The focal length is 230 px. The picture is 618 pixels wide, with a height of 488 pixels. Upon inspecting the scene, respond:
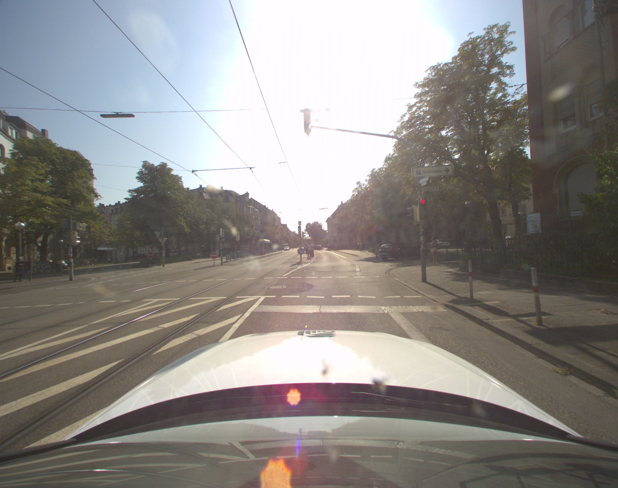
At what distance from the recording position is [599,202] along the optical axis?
5461 mm

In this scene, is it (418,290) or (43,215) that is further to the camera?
(43,215)

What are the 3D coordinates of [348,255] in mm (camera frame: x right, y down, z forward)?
(4849, 1715, 31774)

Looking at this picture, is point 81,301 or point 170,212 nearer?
point 81,301

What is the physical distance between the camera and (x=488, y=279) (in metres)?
7.66

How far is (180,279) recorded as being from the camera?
11950 mm

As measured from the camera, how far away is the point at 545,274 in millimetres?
6404

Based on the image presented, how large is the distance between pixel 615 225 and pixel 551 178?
853cm

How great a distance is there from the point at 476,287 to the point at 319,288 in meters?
4.75

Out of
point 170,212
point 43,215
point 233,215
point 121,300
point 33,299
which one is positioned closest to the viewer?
point 121,300

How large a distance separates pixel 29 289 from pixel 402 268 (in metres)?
19.7

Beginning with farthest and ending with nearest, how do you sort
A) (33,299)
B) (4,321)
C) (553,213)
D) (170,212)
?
(170,212), (553,213), (33,299), (4,321)

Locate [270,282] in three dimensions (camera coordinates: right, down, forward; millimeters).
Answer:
(-1734, 1605, 9390)

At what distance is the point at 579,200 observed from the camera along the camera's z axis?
5.84 m

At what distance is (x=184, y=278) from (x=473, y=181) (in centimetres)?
1996

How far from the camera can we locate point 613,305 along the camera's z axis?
4.37 metres

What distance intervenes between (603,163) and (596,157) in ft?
0.62

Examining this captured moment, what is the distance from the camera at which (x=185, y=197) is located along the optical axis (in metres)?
35.9

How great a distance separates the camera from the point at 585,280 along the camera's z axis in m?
5.44

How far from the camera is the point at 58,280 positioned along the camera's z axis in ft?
49.7

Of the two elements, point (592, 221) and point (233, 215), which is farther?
point (233, 215)

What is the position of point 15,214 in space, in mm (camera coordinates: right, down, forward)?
(-23373, -2206, 18163)

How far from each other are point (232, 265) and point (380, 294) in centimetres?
1663
